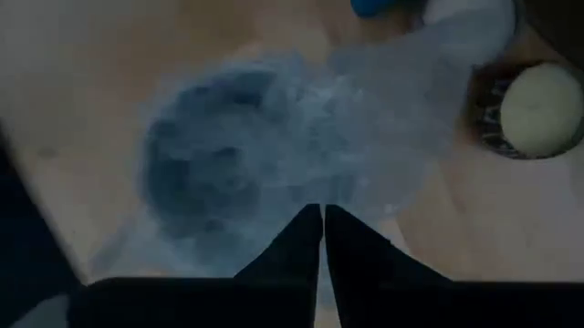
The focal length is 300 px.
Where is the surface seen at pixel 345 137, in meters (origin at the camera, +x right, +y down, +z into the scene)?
(0.036, -0.019, 0.204)

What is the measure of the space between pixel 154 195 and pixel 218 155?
0.057m

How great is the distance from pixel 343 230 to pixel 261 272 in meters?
0.030

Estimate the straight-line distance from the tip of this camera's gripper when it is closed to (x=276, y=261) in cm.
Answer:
4.9

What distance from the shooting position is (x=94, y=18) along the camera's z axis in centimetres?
19.9

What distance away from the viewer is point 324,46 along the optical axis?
0.201m

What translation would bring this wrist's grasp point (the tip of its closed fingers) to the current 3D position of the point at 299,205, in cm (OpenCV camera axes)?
(-0.6, 1.0, 10.3)

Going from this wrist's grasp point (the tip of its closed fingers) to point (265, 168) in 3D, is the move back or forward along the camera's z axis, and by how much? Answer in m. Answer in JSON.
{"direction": "forward", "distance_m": 0.099}

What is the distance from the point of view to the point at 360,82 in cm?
20.1

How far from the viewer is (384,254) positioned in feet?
0.216

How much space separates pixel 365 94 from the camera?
20.1 centimetres

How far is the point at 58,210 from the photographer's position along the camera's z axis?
21.9 cm

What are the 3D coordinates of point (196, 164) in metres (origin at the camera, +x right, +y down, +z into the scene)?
(-0.068, -0.001, 0.209)

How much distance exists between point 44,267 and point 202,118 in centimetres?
17.1

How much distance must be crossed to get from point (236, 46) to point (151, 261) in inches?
6.63

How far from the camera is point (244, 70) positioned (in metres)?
0.202

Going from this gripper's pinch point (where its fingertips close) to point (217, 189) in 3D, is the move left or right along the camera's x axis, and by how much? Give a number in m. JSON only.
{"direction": "left", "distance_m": 0.064}

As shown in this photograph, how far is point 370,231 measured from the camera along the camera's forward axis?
7.9 cm

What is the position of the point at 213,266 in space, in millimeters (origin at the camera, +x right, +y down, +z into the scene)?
(-59, 75, 218)

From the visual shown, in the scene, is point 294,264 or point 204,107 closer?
point 294,264

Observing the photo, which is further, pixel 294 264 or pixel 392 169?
pixel 392 169

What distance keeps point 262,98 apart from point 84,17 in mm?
133

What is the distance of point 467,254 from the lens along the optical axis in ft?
0.717

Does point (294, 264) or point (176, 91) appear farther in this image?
point (176, 91)

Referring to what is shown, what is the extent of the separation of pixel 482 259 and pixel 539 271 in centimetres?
4.5
